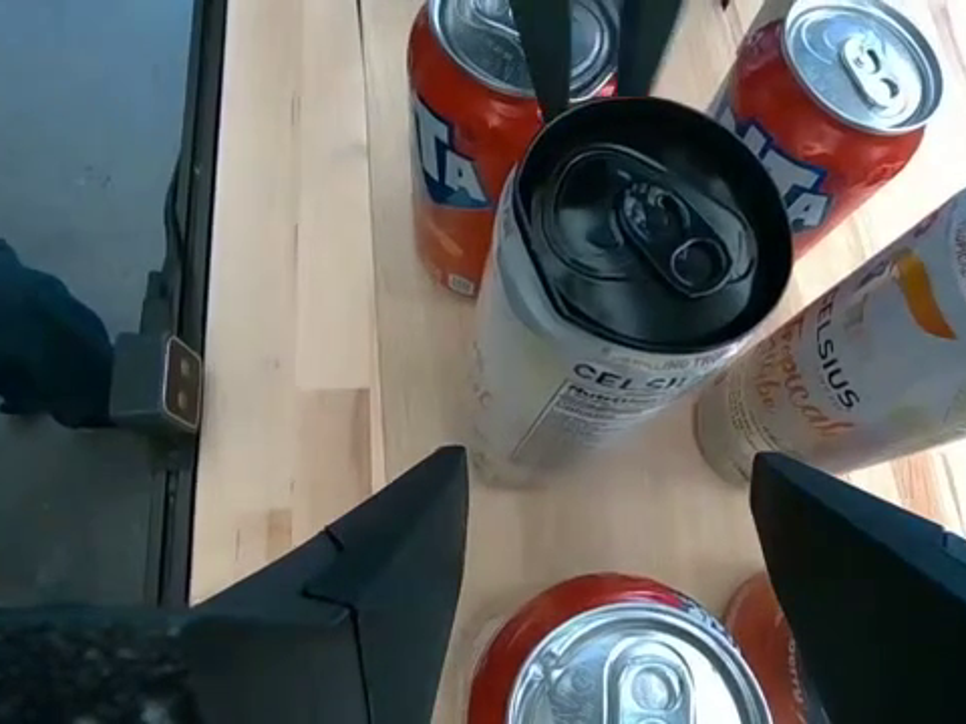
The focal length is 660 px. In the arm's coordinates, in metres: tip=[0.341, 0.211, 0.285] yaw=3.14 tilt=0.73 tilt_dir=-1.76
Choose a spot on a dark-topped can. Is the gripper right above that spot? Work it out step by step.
Dark-topped can: at (640, 264)
Spot straight below the gripper: (530, 547)
Error right in the image ≈ 0.001 m
Error up in the image ≈ 0.035 m
Image right, in the arm's axes = (cos(yaw), sin(yaw)) = (cos(3.14), sin(3.14)) = (-1.000, 0.002)
Image up, in the arm's axes = (-sin(yaw), cos(yaw)) = (-0.002, -1.000)
Move = error right · image right + error up · image up = 0.001 · (-1.000, 0.002) + 0.035 · (-0.002, -1.000) = (-0.001, -0.035) m
Goal = tip + move = (0.341, 0.211) + (-0.001, -0.035) = (0.340, 0.176) m
Length of the move = √((-0.001)² + (-0.035)²) = 0.035 m
Lined up (within 0.02 m)? 0.035 ≥ 0.02, so no
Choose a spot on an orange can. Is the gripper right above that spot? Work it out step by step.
Orange can: at (757, 624)
Spot straight below the gripper: (530, 547)
Error right in the image ≈ 0.073 m
Error up in the image ≈ -0.027 m
Image right, in the arm's axes = (cos(yaw), sin(yaw)) = (cos(3.14), sin(3.14)) = (-1.000, 0.002)
Image up, in the arm's axes = (-sin(yaw), cos(yaw)) = (-0.002, -1.000)
Move = error right · image right + error up · image up = 0.073 · (-1.000, 0.002) + (-0.027) · (-0.002, -1.000) = (-0.073, 0.027) m
Goal = tip + move = (0.341, 0.211) + (-0.073, 0.027) = (0.268, 0.238) m
Length of the move = √((-0.073)² + 0.027²) = 0.078 m
Lined up (within 0.02 m)? 0.078 ≥ 0.02, so no
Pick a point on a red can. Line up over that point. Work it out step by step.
Red can: at (828, 99)
Spot straight below the gripper: (530, 547)
Error right in the image ≈ 0.072 m
Error up in the image ≈ 0.117 m
Image right, in the arm's axes = (cos(yaw), sin(yaw)) = (cos(3.14), sin(3.14)) = (-1.000, 0.002)
Image up, in the arm's axes = (-sin(yaw), cos(yaw)) = (-0.002, -1.000)
Move = error right · image right + error up · image up = 0.072 · (-1.000, 0.002) + 0.117 · (-0.002, -1.000) = (-0.072, -0.117) m
Goal = tip + move = (0.341, 0.211) + (-0.072, -0.117) = (0.269, 0.094) m
Length of the move = √((-0.072)² + (-0.117)²) = 0.137 m
Lined up already (within 0.02 m)? 0.137 ≥ 0.02, so no
